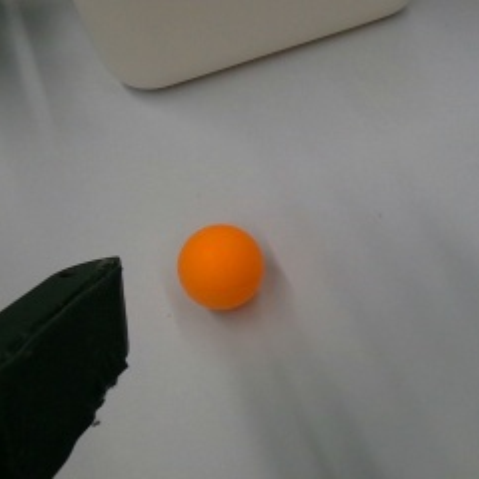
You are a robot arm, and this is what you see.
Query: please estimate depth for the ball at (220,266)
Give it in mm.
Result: Estimated at 188 mm.
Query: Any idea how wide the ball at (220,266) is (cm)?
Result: Somewhere near 3.8 cm.
